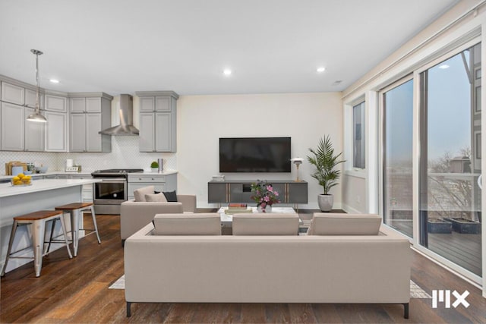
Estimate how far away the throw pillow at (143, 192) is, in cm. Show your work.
Opposite edges: (133, 192), (154, 192)
Actual span ≈ 29.3 cm
Apparent span = 154 − 133 = 21 px
Focal length ≈ 250 px
Distance from the camera = focal length × actual span / apparent span = 250 × 29.3 / 21 = 348.8 cm
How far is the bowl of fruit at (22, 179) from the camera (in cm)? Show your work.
Opposite edges: (11, 179), (31, 179)
Actual span ≈ 23.6 cm
Apparent span = 31 − 11 = 20 px
Distance from the camera = focal length × actual span / apparent span = 250 × 23.6 / 20 = 295.0 cm
